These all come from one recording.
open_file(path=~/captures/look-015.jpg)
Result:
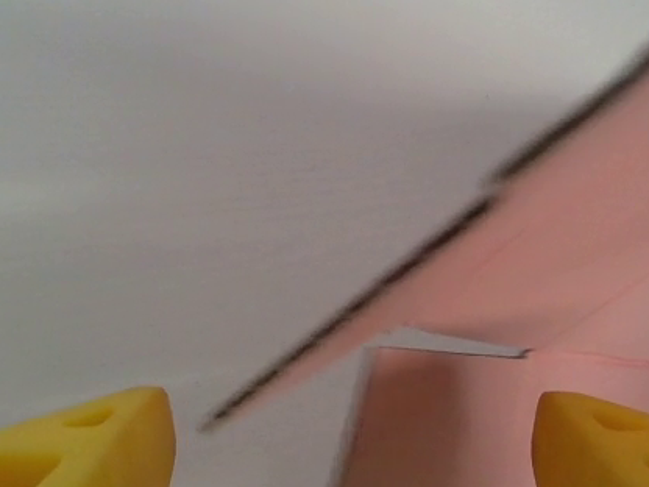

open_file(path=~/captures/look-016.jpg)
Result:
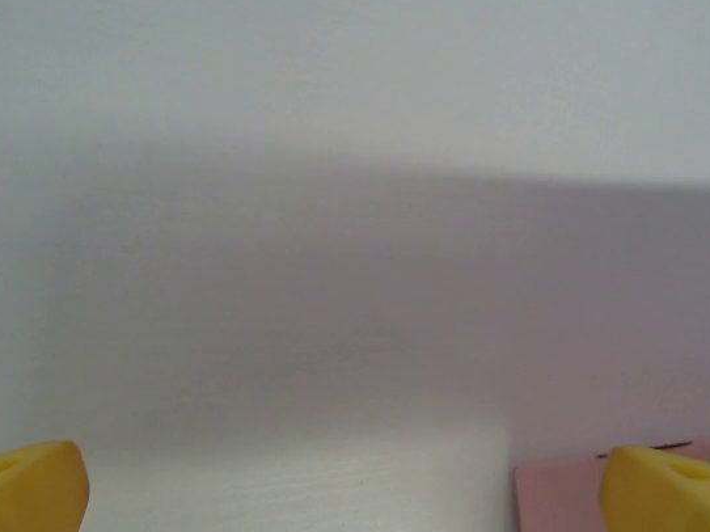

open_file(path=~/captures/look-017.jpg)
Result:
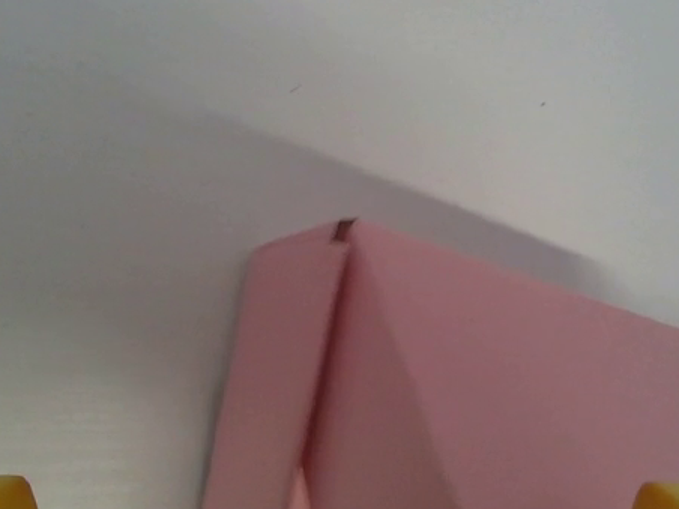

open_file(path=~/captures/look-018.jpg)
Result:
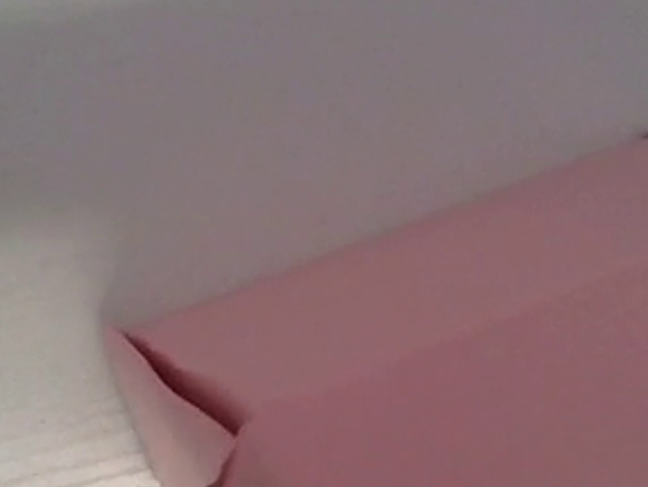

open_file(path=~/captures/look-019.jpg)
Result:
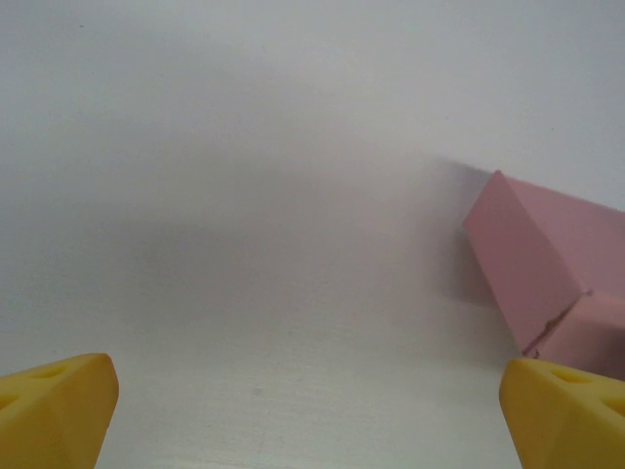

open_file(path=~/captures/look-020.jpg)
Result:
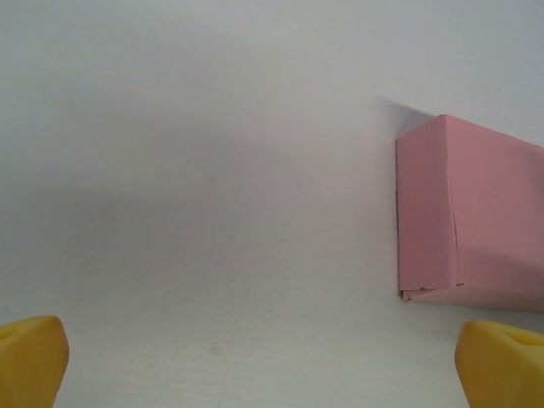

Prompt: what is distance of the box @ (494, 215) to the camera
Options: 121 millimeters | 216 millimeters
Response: 216 millimeters

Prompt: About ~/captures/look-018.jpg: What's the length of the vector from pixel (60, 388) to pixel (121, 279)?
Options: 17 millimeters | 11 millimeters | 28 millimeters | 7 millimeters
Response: 28 millimeters

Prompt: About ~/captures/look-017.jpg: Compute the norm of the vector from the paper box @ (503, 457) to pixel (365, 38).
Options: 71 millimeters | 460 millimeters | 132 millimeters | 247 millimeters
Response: 132 millimeters

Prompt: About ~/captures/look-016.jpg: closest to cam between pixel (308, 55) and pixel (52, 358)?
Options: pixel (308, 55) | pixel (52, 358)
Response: pixel (52, 358)

